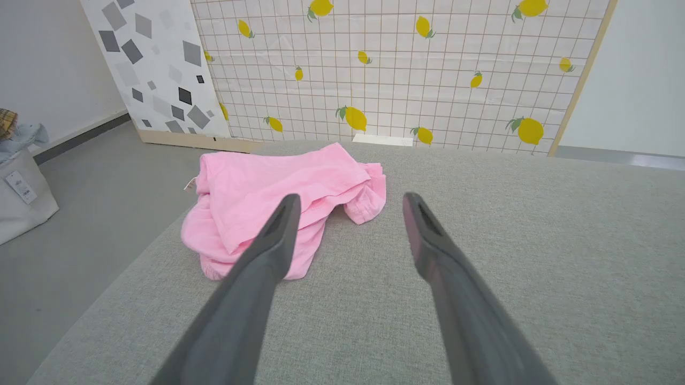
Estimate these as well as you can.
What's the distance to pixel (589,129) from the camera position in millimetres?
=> approx. 949 millimetres
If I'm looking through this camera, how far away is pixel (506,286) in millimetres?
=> approx. 226 millimetres
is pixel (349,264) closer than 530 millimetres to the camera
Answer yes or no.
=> yes
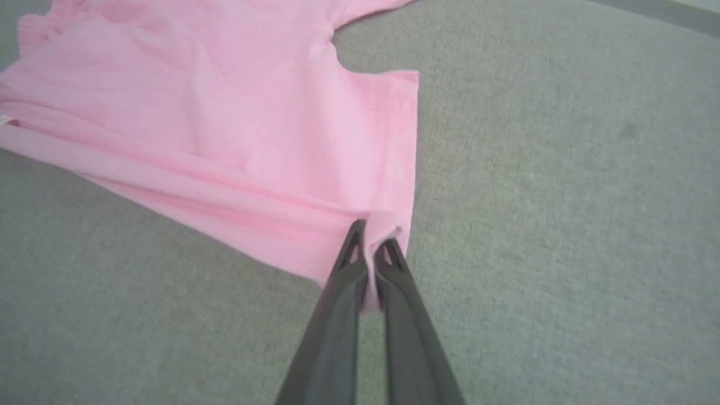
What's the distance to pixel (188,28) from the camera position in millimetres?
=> approx. 198 millimetres
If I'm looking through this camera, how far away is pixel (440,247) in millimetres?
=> approx. 140 millimetres
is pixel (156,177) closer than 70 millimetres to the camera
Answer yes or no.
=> no
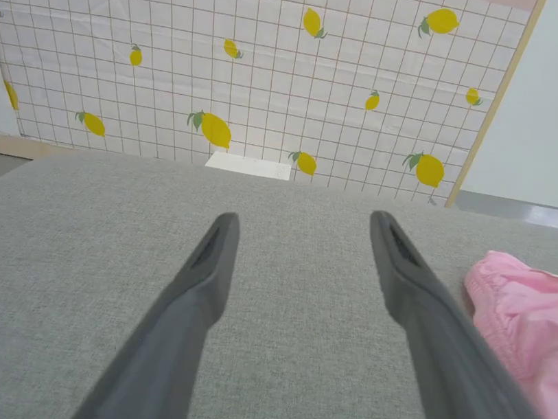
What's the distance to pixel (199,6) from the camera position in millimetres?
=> approx. 742 millimetres
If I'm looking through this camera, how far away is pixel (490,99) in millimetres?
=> approx. 783 millimetres
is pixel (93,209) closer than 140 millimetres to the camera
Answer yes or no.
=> no
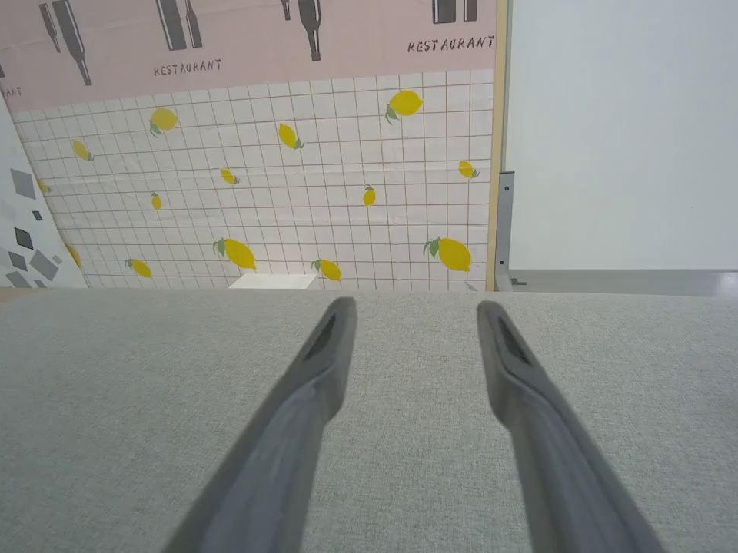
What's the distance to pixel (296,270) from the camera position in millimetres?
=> approx. 1063 millimetres
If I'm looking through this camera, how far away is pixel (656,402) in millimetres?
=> approx. 254 millimetres
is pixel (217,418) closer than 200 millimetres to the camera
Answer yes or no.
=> no
